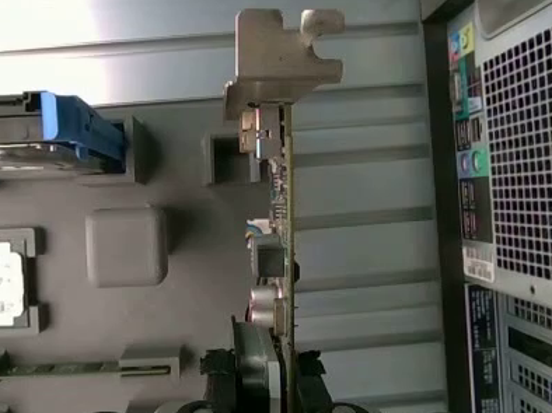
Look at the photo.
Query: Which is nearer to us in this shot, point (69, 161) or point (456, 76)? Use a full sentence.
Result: Depth-wise, of point (69, 161) and point (456, 76), the nearer is point (69, 161).
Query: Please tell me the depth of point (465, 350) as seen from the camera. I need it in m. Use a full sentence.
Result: The camera depth at point (465, 350) is 0.347m.
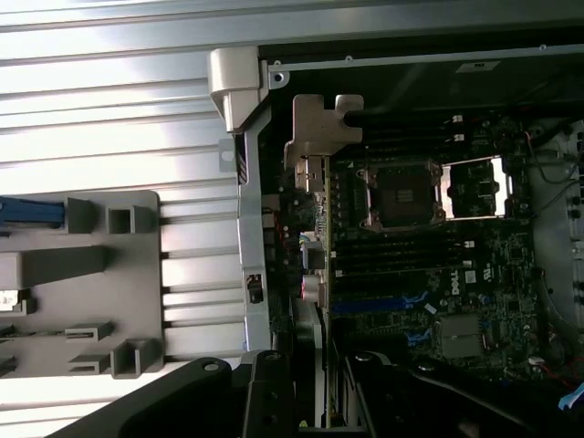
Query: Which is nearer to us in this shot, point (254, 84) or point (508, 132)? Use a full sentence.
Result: Depth-wise, of point (254, 84) and point (508, 132), the nearer is point (254, 84).
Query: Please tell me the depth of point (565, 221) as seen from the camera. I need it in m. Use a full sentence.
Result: The camera depth at point (565, 221) is 0.413m.
